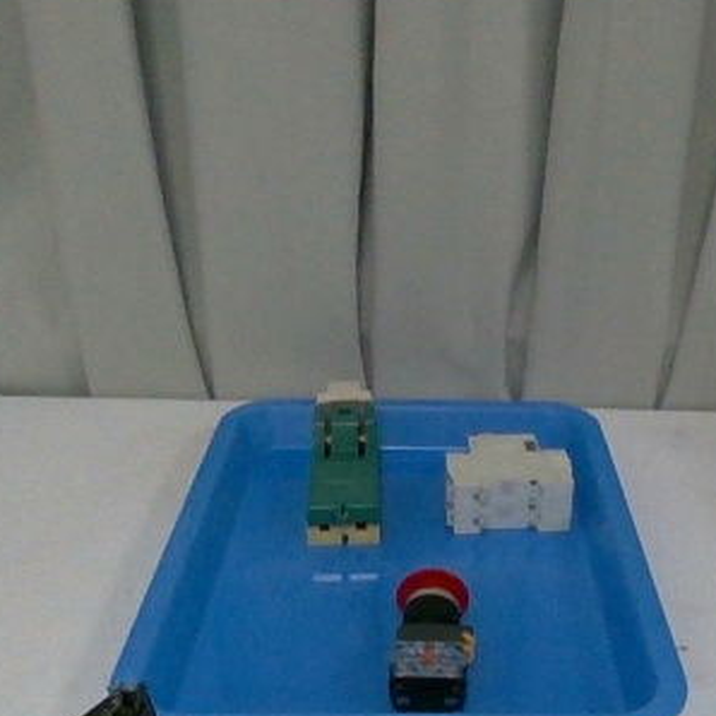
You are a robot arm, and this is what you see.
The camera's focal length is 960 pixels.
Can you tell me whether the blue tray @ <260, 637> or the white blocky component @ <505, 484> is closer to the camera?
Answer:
the blue tray
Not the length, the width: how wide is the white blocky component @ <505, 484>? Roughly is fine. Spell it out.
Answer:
seventy-seven millimetres
